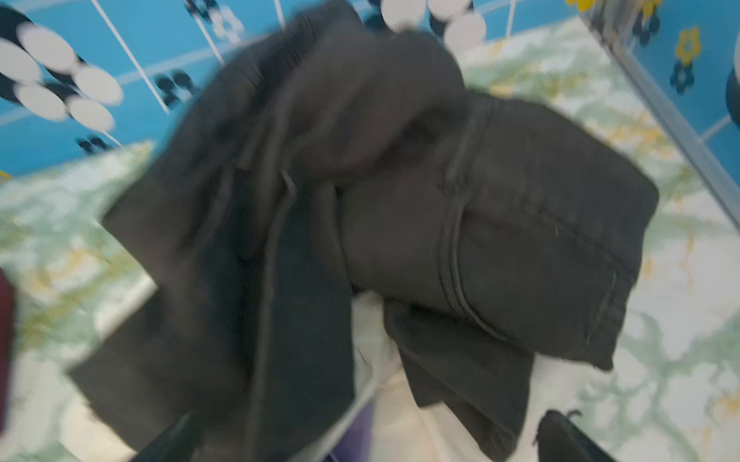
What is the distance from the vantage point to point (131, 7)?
403 mm

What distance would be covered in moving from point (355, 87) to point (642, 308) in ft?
0.845

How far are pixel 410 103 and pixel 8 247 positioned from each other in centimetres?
55.5

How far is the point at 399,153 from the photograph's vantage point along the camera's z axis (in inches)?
7.11

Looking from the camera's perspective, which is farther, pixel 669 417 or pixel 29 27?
pixel 29 27

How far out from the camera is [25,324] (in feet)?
1.215

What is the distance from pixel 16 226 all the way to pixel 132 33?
0.935 ft

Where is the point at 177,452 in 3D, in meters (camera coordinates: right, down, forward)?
(-0.045, 0.049, 0.079)

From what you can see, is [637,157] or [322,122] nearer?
[322,122]

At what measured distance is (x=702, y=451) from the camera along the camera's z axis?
0.216 m

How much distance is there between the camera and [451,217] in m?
0.165

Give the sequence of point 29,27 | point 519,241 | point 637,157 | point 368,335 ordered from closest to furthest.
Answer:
point 519,241 → point 368,335 → point 637,157 → point 29,27

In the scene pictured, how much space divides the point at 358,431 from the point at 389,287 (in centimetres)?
11.4

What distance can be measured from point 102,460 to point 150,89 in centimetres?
42.7

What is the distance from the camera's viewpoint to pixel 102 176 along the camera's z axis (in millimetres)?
461

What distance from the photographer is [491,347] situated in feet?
0.591

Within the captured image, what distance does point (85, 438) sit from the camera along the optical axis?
0.955ft

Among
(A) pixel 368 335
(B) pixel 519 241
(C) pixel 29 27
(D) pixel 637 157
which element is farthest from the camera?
(C) pixel 29 27

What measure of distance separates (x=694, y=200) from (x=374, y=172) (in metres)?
0.283

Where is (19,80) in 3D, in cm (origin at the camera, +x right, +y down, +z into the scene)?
(-46.8, -18.8, 45.4)

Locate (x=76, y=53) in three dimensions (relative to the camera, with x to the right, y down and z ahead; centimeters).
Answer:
(-37.5, -21.2, 43.6)

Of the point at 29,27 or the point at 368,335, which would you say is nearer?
the point at 368,335

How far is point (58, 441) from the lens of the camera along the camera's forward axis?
0.300 meters
